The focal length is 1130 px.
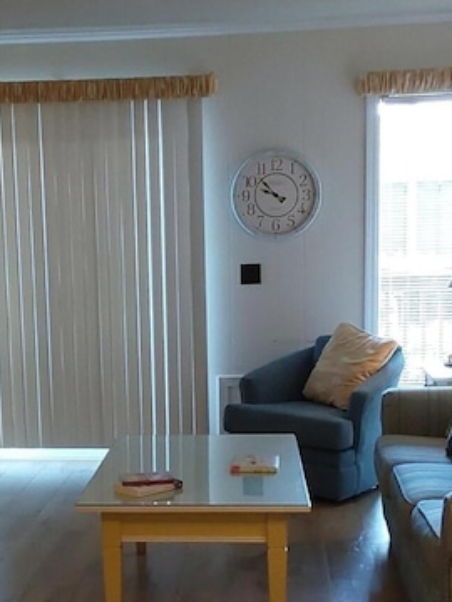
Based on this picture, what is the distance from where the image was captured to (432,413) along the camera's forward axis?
5.24 meters

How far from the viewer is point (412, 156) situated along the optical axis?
6.70 m

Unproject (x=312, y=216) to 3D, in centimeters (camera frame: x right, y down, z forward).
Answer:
(49, -48, 671)

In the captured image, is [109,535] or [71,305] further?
[71,305]

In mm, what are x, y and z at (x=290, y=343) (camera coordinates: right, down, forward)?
(378, 258, 6812)

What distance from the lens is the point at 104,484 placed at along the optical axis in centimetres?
402

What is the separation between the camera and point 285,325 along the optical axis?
680cm

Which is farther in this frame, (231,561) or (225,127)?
(225,127)

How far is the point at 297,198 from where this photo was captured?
6.72 meters

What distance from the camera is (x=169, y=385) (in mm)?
6773

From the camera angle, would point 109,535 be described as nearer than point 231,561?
Yes

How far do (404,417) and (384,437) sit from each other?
14cm

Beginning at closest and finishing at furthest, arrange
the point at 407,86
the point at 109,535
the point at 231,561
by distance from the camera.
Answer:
the point at 109,535
the point at 231,561
the point at 407,86

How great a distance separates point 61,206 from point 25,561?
259 cm

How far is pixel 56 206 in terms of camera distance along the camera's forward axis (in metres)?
6.73

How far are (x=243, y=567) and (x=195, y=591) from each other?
34 centimetres

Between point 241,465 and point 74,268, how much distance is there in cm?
280

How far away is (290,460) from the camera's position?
4438mm

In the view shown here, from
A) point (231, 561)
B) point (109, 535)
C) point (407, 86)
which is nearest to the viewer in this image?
point (109, 535)

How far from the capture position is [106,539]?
3801mm

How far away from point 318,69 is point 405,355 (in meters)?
1.72

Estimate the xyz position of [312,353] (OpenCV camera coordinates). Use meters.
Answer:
(0.47, 0.30, 6.37)

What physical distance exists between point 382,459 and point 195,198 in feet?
7.80
